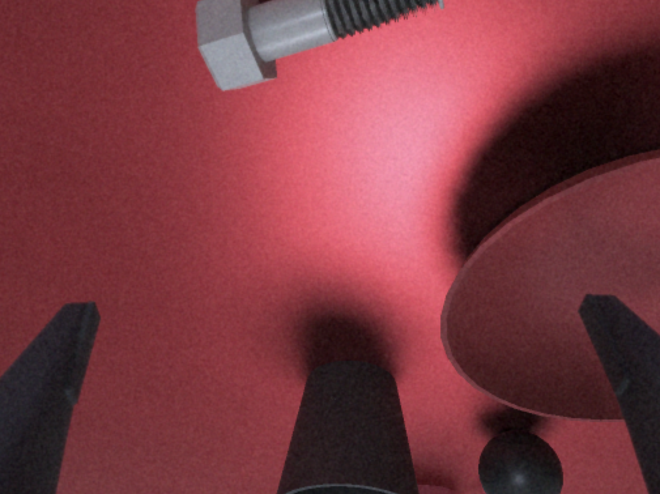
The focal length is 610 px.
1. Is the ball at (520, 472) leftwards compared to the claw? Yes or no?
No.
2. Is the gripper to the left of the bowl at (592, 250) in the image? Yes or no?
Yes.
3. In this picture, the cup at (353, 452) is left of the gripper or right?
right
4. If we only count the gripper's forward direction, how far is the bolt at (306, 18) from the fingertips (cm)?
12.3
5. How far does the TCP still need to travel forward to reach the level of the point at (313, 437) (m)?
0.098
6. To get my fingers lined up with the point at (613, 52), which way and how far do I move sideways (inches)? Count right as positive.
4.5
